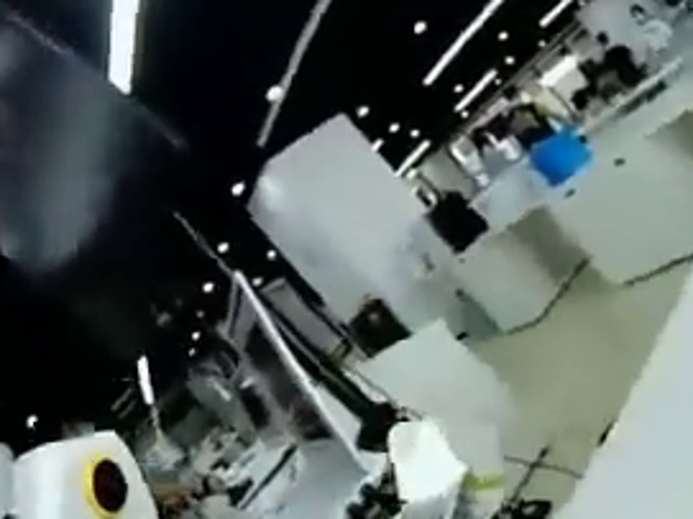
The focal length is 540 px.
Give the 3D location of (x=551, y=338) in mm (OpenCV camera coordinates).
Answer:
(1291, 492, 3231)

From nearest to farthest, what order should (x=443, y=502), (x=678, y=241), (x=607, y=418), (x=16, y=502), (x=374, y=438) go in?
(x=443, y=502) < (x=16, y=502) < (x=374, y=438) < (x=607, y=418) < (x=678, y=241)

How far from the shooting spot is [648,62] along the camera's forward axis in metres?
4.86

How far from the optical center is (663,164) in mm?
2350

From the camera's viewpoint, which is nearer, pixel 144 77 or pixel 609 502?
pixel 609 502

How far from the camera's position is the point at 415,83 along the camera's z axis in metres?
5.35

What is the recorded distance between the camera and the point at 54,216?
25.25 inches

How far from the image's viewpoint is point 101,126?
0.46 metres

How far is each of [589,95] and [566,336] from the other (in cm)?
323.0

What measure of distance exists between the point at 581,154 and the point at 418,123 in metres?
2.63

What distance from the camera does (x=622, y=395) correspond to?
77.99 inches

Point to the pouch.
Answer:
(423,494)

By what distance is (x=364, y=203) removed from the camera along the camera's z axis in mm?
4906

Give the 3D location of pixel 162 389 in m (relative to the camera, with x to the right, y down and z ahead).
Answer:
(-1.667, 1.097, 4.526)

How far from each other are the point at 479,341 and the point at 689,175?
2464mm

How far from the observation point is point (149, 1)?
2491 mm

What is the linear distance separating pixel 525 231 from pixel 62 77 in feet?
12.33

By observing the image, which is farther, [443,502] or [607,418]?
[607,418]
